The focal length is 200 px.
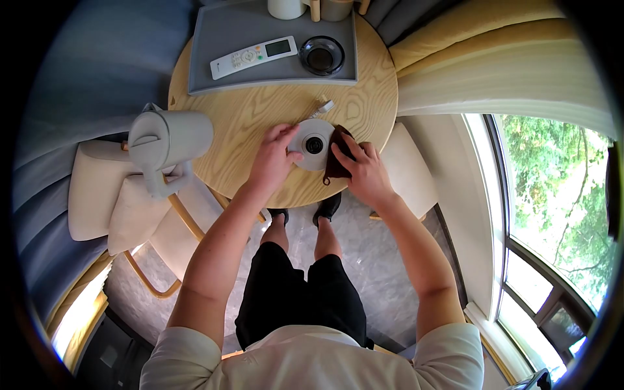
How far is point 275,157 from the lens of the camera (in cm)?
35.2

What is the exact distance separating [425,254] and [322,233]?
0.779m

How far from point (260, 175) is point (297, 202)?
0.537 ft

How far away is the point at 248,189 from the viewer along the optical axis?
355 millimetres

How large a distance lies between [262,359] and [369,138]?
1.644ft

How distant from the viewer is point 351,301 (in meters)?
0.609

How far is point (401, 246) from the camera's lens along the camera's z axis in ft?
1.223

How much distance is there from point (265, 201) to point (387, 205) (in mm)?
239

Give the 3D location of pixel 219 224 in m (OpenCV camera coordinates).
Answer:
(-0.180, 0.058, 0.333)

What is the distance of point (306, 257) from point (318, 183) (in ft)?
3.333

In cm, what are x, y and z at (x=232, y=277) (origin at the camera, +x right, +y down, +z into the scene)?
(-16.1, 16.0, 32.9)

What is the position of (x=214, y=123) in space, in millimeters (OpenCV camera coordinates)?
(-243, -163, 403)

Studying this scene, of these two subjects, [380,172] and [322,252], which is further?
[322,252]

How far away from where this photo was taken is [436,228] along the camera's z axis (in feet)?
5.018

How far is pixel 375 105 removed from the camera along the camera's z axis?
438mm

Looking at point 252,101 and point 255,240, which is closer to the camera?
point 252,101

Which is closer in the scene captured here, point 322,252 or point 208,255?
point 208,255

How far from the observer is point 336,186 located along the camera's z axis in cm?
48.8

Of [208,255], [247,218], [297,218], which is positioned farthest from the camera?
[297,218]

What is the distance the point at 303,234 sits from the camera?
4.396ft

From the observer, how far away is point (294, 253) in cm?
137.7

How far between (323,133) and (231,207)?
0.813 feet

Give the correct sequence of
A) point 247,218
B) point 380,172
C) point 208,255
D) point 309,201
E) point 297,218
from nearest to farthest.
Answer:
point 208,255, point 247,218, point 380,172, point 309,201, point 297,218
